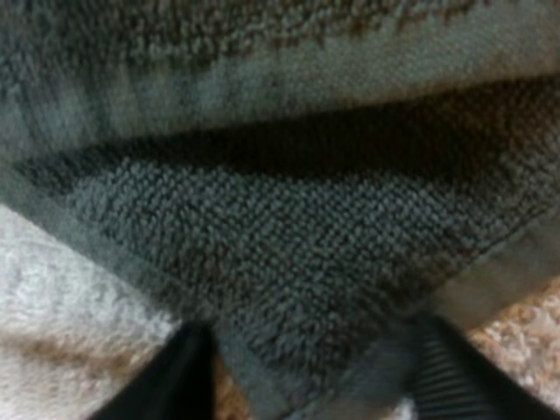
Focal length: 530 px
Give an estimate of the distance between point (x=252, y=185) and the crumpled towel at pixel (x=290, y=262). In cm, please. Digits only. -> 1.8
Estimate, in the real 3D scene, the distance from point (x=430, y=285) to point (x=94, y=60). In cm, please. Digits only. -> 8.0
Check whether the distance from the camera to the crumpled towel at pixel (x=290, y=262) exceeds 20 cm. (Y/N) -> N.
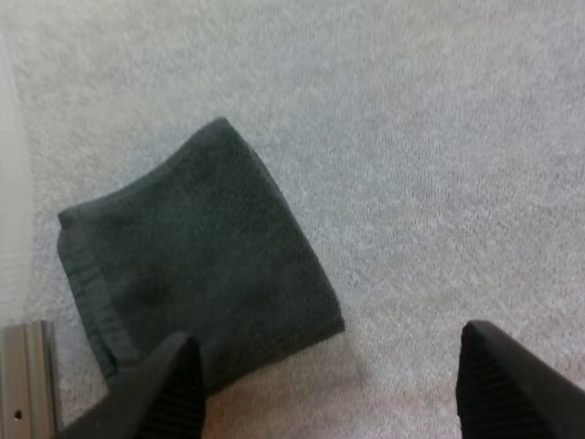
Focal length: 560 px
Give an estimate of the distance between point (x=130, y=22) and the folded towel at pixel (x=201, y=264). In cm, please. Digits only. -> 21.9
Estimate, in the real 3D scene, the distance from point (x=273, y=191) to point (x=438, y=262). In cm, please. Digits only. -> 12.4
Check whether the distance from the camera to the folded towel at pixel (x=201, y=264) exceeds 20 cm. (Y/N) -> Y.
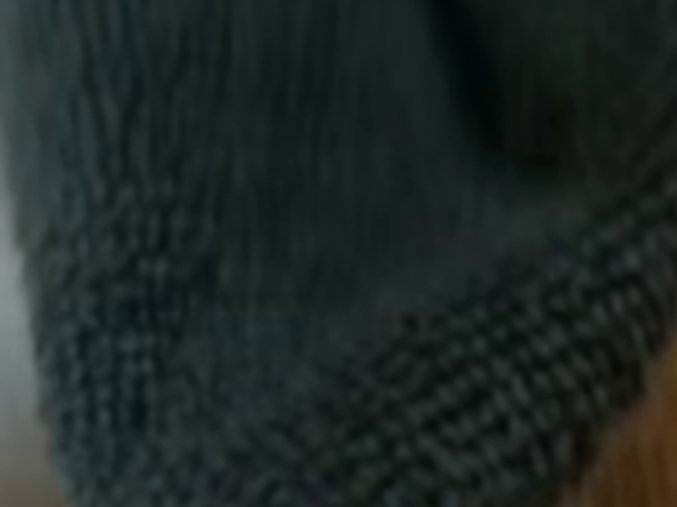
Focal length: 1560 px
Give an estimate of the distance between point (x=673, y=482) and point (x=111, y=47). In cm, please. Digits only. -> 8.7
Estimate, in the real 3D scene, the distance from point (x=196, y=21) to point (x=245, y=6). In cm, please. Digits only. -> 0.4
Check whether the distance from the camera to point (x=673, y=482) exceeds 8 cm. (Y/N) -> Y.
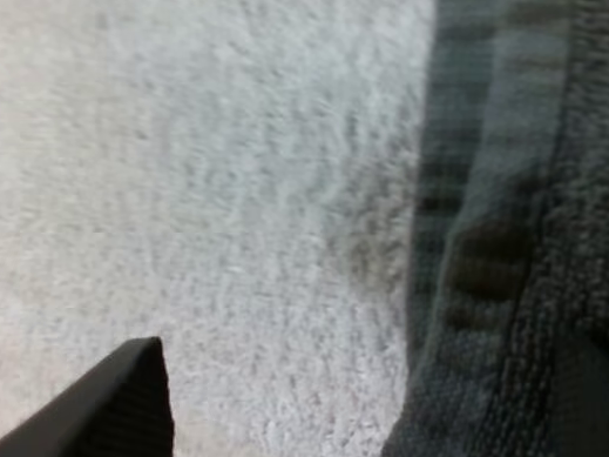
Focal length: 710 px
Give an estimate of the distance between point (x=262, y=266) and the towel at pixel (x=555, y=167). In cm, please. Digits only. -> 8.3
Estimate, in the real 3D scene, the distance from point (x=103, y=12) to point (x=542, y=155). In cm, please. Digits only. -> 13.9
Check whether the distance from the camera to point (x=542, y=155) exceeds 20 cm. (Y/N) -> N.
